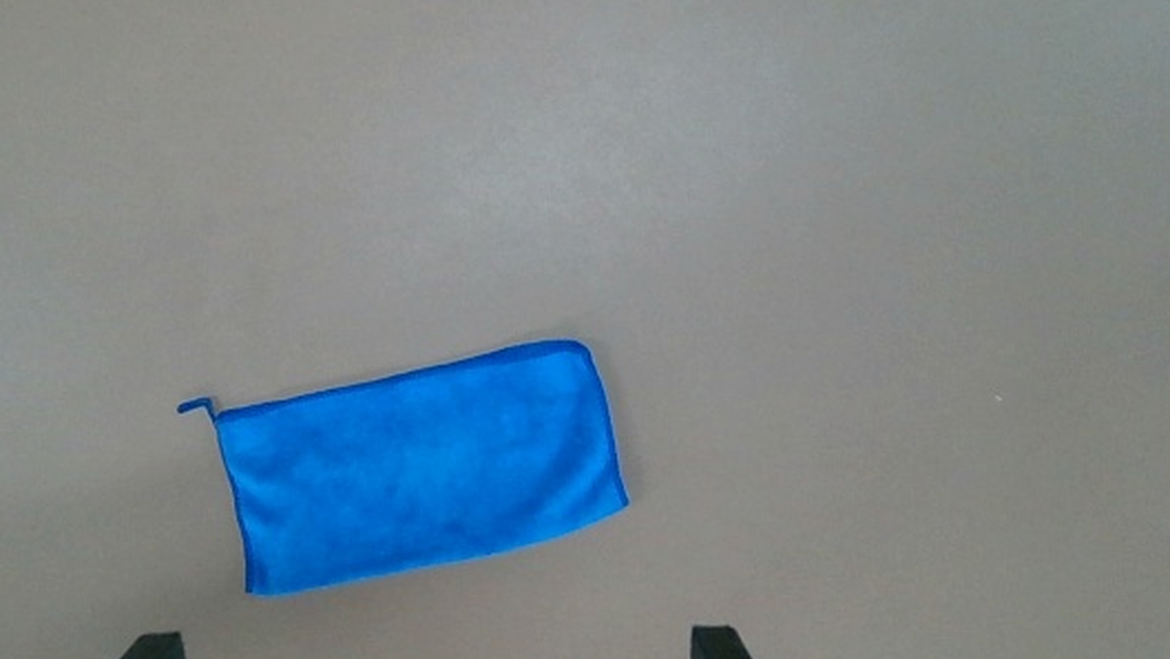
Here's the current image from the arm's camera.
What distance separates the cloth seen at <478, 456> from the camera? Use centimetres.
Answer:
That's 65.2 centimetres.
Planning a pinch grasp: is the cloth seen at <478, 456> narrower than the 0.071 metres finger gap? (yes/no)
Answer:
No.
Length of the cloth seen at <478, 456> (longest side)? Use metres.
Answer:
Probably 0.291 metres.
